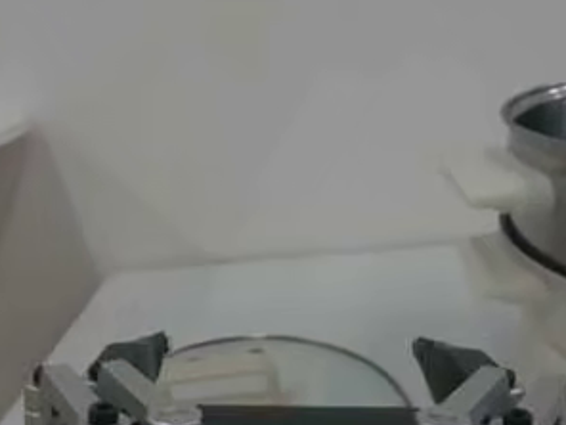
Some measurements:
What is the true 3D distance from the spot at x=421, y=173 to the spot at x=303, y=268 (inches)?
About 6.8in, straight-line.
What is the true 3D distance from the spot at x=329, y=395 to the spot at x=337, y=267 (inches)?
About 9.1in, straight-line.
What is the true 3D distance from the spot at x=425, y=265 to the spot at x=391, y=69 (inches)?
About 8.5in, straight-line.
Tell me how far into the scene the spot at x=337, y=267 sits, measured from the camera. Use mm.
About 715mm from the camera.
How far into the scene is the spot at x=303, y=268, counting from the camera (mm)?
Its depth is about 718mm.
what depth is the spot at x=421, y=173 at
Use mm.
It's roughly 723mm from the lens.
